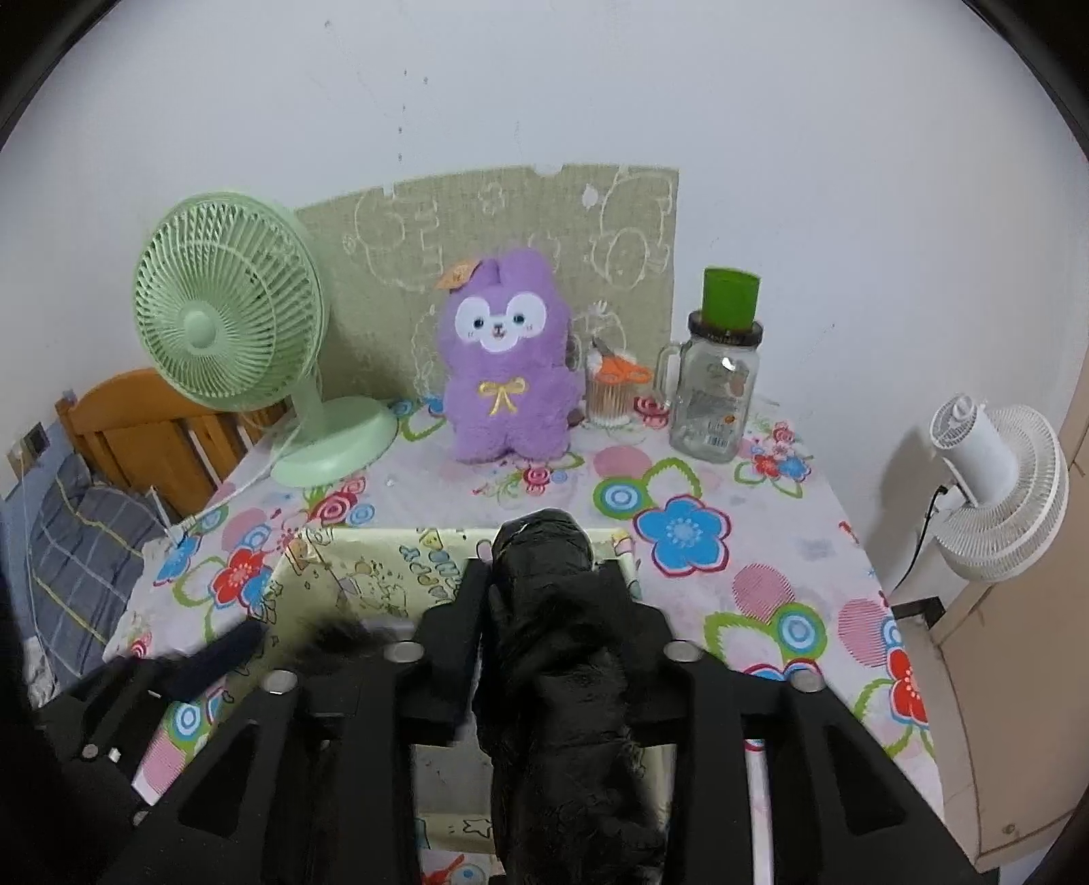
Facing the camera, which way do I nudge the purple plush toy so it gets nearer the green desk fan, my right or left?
Right
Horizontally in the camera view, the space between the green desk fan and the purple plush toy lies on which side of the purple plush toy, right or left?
Left
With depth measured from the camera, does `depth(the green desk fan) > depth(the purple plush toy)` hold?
No
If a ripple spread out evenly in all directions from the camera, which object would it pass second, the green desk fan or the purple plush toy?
The purple plush toy
